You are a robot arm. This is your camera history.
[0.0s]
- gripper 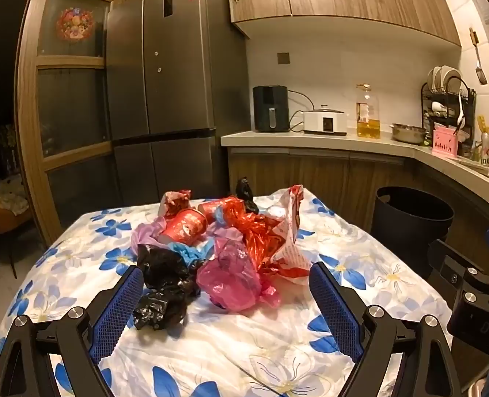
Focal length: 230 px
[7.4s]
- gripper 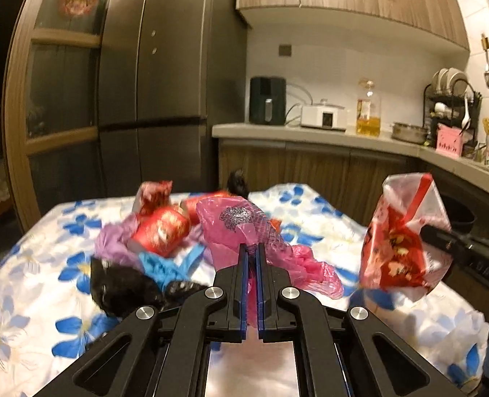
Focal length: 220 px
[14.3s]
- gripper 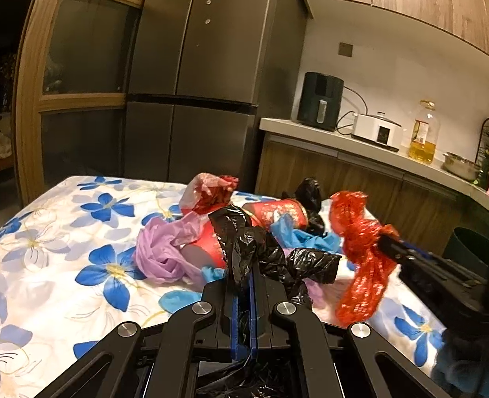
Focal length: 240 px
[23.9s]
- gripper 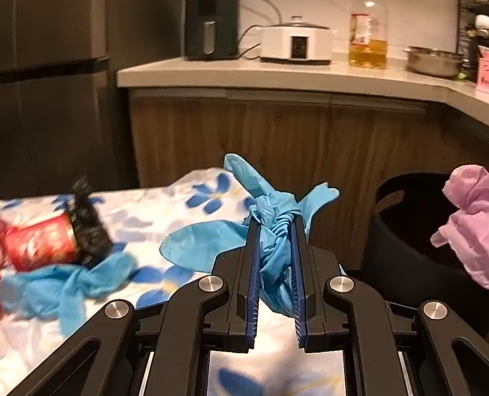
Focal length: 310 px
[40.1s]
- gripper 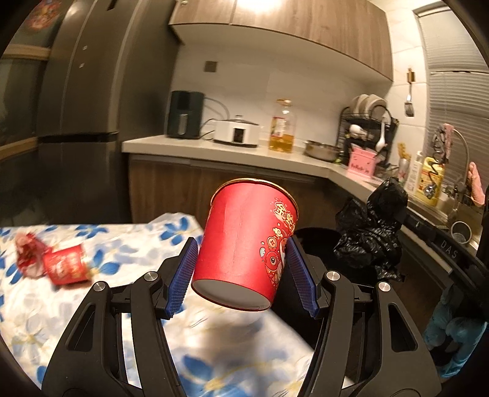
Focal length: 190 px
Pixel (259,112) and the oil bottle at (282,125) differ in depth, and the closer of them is the oil bottle at (282,125).
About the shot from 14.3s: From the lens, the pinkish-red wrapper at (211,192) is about 13 in away.
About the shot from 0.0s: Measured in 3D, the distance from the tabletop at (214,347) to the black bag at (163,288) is 4 in.
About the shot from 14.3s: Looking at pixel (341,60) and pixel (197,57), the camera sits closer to pixel (197,57).
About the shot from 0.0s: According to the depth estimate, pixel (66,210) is 39 in from the camera.
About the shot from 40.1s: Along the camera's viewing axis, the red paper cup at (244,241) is 4 in out.
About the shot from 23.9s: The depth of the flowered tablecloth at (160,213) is 18 in.
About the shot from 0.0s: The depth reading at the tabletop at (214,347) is 8 in.
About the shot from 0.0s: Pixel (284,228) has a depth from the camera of 11 in.
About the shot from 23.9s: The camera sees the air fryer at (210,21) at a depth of 38 in.
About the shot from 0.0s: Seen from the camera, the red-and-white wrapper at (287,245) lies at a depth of 10 in.
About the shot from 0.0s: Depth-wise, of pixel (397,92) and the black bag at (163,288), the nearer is the black bag at (163,288).
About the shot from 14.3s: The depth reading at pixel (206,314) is 3 in.
